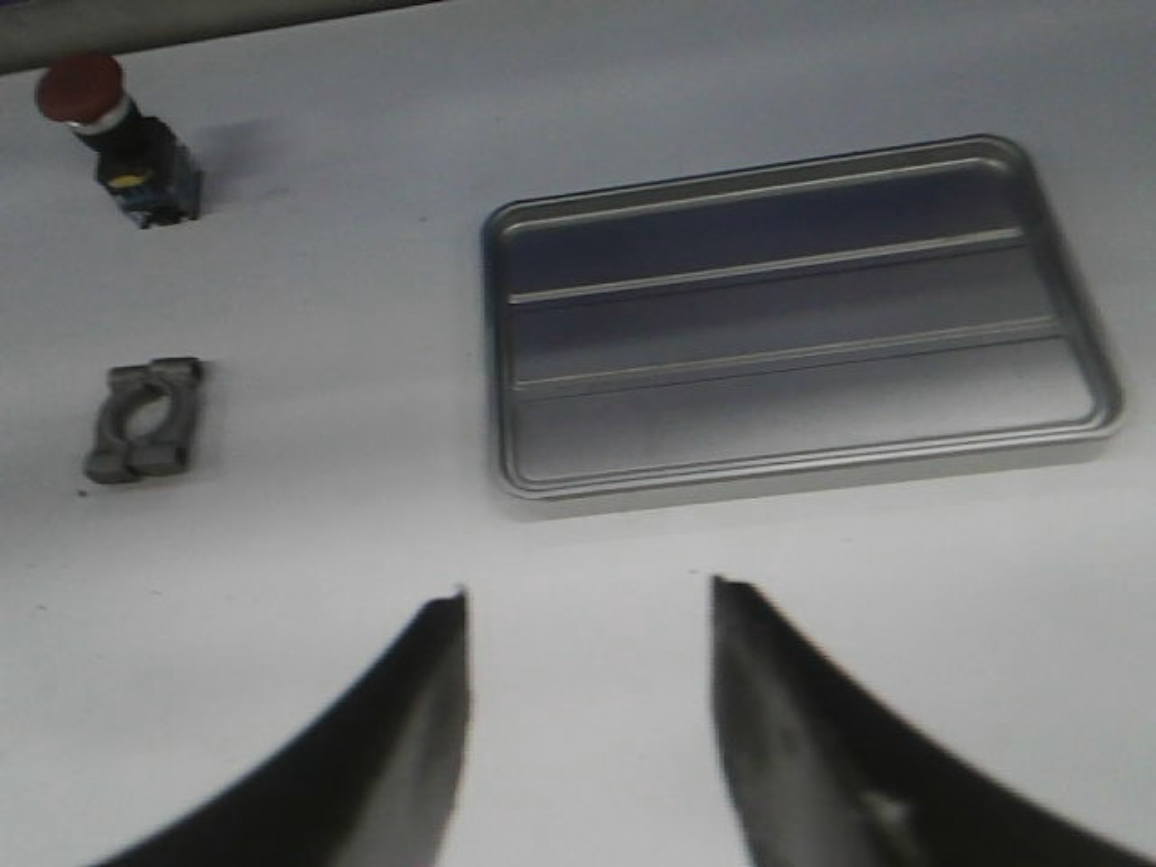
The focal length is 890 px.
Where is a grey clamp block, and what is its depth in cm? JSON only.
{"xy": [118, 459], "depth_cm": 36.9}
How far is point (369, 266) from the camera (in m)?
0.413
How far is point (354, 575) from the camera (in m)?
0.344
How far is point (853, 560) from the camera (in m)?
0.319
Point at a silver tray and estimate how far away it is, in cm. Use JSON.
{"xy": [860, 307], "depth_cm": 36.5}
